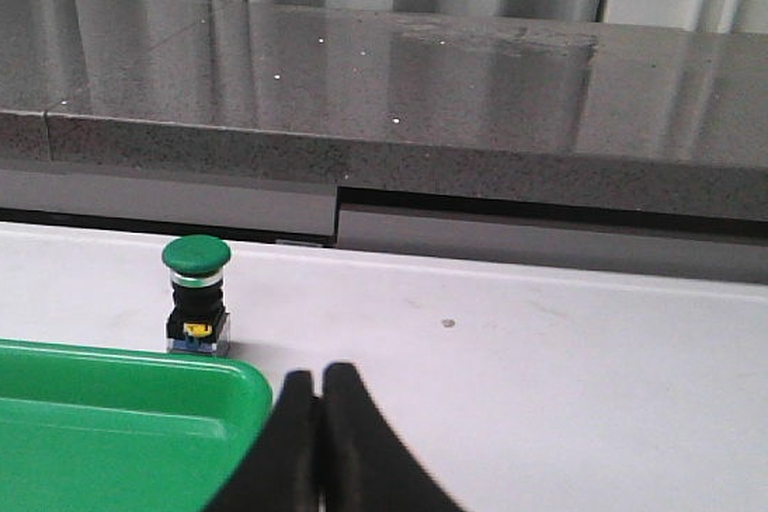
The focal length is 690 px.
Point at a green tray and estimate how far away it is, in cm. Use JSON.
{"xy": [30, 463], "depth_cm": 33.9}
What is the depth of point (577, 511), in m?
0.33
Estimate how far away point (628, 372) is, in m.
0.43
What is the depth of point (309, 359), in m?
0.43
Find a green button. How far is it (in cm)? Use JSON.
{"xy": [193, 254], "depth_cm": 38.2}
